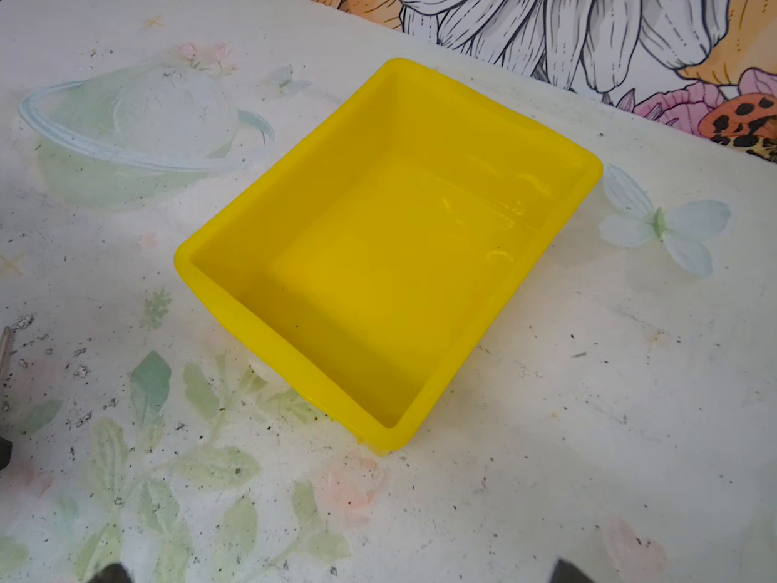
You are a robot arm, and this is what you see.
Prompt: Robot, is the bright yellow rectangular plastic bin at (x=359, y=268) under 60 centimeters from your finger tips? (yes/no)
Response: Yes.

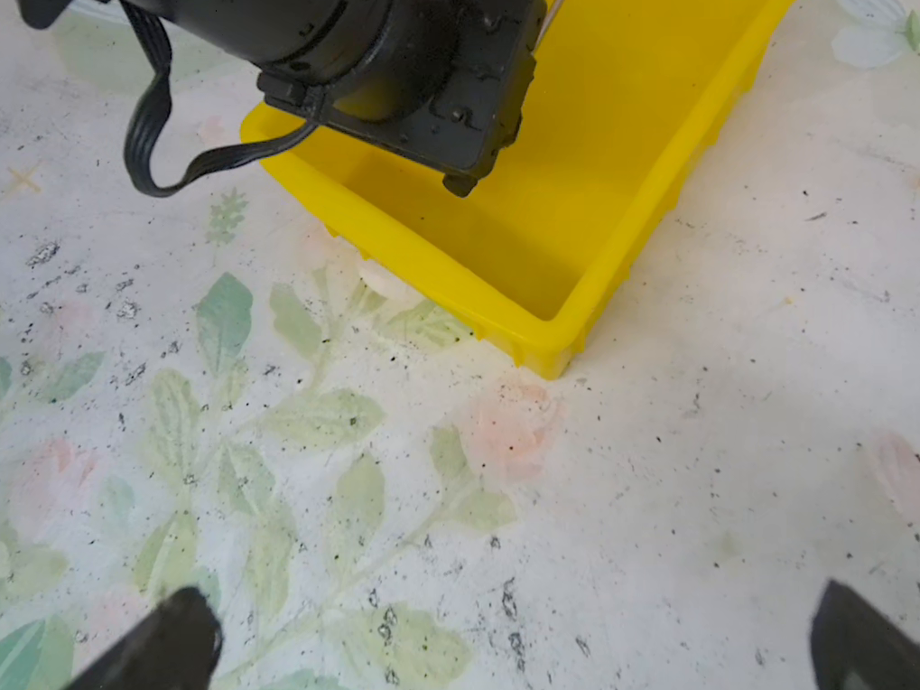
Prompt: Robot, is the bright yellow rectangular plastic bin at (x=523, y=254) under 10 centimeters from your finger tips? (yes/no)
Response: No.

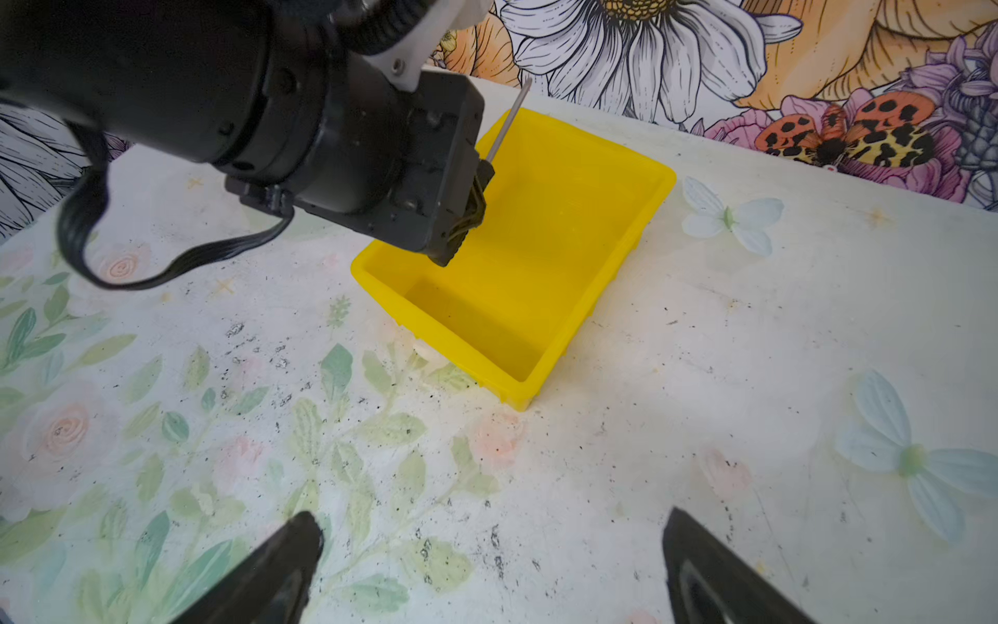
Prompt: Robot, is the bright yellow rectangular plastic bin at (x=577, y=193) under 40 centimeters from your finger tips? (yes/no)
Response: Yes.

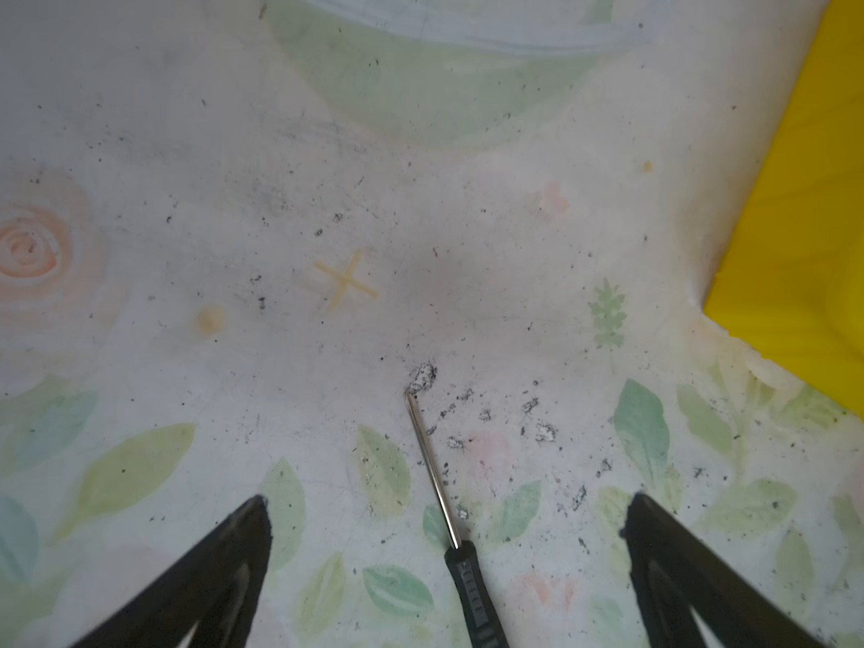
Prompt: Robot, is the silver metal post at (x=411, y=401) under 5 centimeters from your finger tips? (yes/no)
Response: No.

